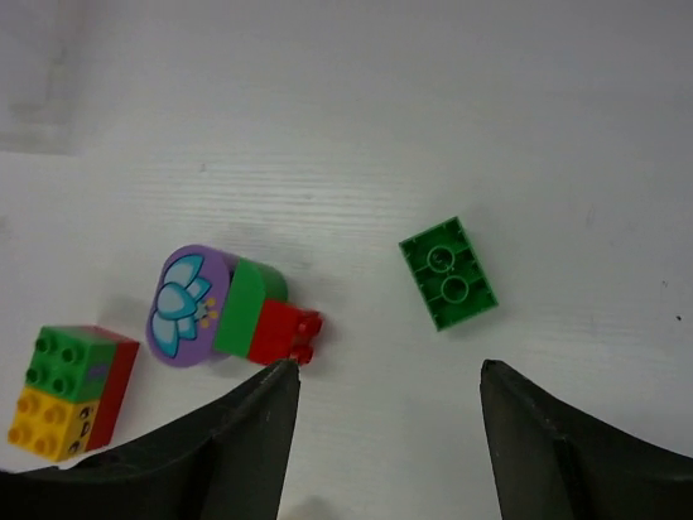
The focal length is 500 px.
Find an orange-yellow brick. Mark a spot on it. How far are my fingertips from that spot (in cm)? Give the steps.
Where the fingertips would meet: pixel (387, 370), depth ≈ 14.9 cm
Orange-yellow brick: pixel (51, 428), depth ≈ 24.9 cm
Forward = object depth − fingertip depth = 24.9 − 14.9 = 10.0 cm
Right of the fingertips ≈ -17.0 cm
Down from the fingertips ≈ 4.4 cm
Total distance = √(forward² + right² + down²) = √(10.0² + (-17.0)² + 4.4²) = 20.2 cm
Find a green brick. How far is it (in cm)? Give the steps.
Pixel: (439, 255)
Edge pixels: (428, 231), (469, 319)
Size in pixels = √((469 − 428)² + (319 − 231)²) = 97 px
Physical size ≈ 4.7 cm
Distance = focal length × physical size ÷ size in pixels = 500 × 4.7 ÷ 97 = 24.2 cm
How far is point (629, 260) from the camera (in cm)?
24.6
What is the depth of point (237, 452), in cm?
9.5
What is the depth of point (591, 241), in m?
0.250
